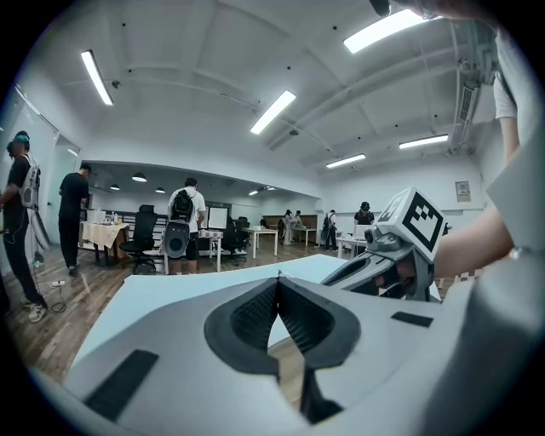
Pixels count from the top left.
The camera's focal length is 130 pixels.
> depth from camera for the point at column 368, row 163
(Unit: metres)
3.82m
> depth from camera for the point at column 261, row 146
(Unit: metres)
3.80m
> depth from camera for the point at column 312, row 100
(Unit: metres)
2.14m
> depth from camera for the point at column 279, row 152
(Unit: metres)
4.19m
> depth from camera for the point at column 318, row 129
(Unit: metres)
2.96m
